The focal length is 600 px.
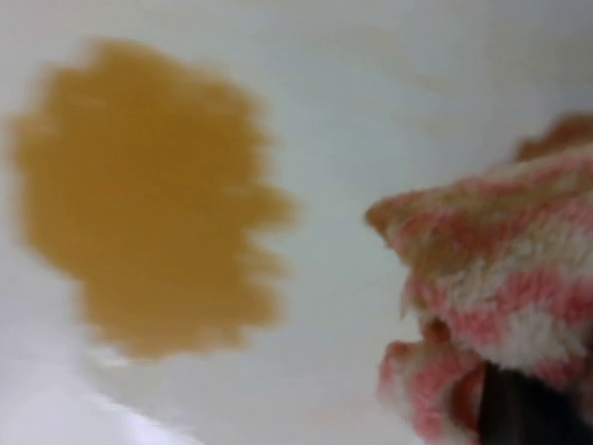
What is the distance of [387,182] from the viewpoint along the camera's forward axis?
23.3cm

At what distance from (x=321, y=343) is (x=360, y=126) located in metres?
0.090

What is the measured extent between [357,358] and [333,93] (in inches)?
4.23

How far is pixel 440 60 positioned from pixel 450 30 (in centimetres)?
1.1

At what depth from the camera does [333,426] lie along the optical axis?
0.253 metres

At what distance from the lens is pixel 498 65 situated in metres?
0.225

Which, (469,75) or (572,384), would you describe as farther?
(469,75)

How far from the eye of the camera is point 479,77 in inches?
8.92

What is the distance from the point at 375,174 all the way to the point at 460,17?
0.215 ft

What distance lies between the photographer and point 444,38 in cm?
22.7

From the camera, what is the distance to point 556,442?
0.263 ft

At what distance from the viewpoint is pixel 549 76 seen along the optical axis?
22.1 centimetres

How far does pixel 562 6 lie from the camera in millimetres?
216

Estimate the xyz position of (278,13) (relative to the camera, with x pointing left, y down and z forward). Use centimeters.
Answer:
(0.7, -8.1, 23.3)

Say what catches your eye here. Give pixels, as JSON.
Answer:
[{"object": "brown spill", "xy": [143, 193]}, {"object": "cloth", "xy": [502, 268]}]

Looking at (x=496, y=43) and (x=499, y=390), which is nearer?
(x=499, y=390)

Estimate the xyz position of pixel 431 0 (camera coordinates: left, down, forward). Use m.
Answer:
(-0.050, -0.083, 0.226)
